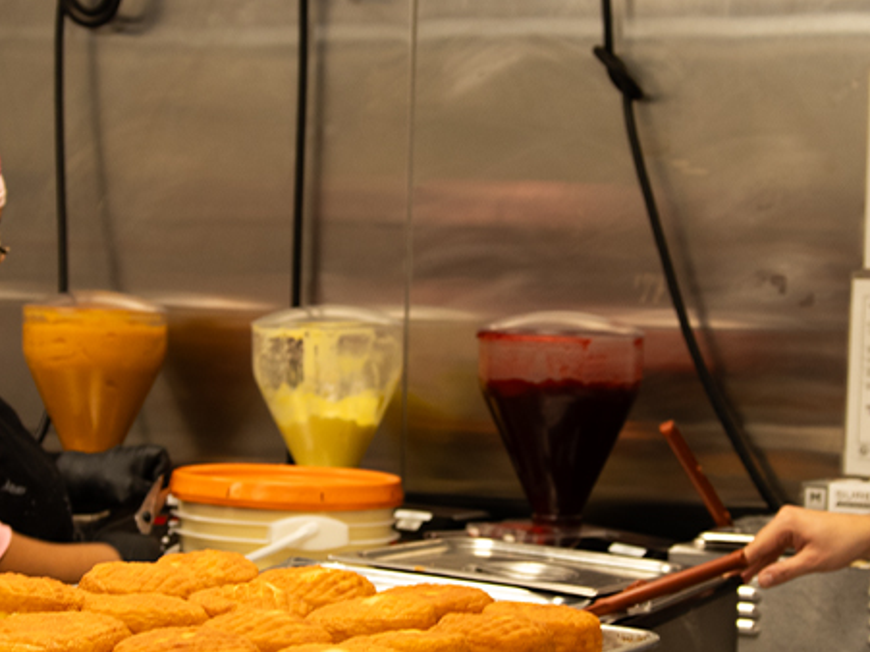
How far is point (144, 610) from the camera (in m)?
1.123
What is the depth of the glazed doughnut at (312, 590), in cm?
127.9
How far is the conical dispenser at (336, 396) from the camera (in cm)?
281.4
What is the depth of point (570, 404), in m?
2.494
